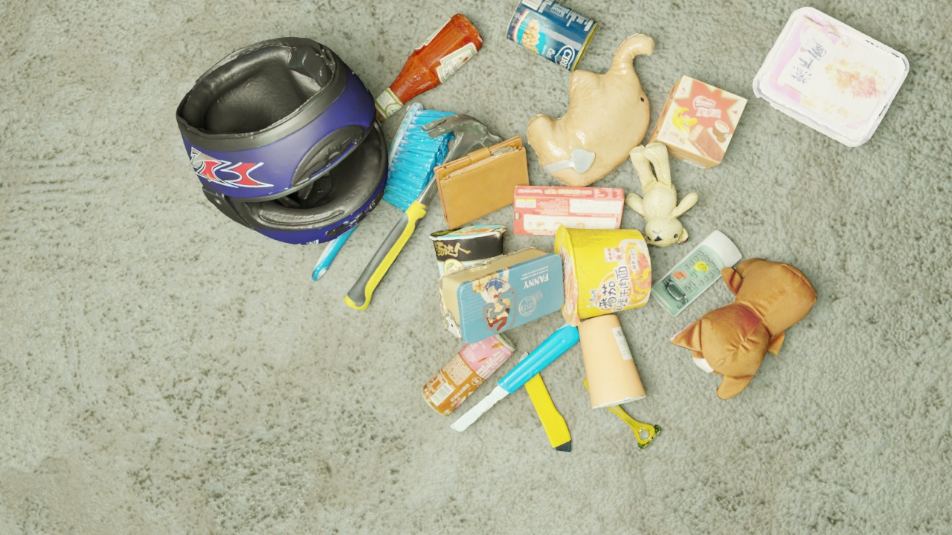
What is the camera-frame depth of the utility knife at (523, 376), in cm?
99.8
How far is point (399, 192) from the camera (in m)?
0.98
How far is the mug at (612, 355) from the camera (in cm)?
96.9
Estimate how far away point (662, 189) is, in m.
0.92
